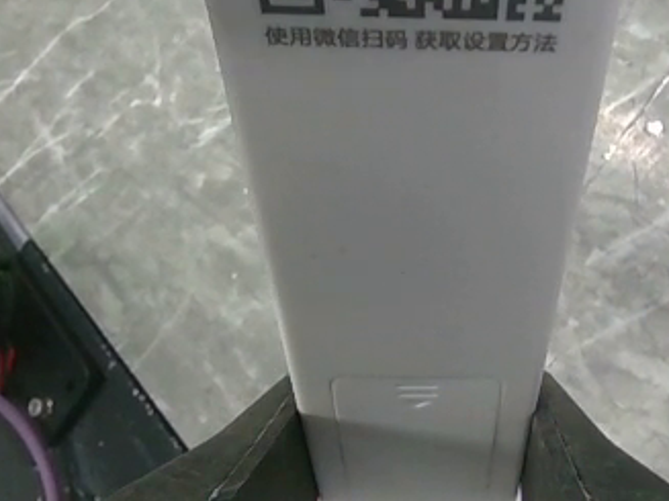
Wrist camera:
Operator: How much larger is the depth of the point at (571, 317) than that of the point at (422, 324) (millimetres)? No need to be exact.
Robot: 209 mm
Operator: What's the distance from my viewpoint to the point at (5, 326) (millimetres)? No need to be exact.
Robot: 496 mm
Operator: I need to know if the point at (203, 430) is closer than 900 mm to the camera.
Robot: yes
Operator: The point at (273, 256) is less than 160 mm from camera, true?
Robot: yes
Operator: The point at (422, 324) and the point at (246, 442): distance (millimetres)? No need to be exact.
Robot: 28 mm
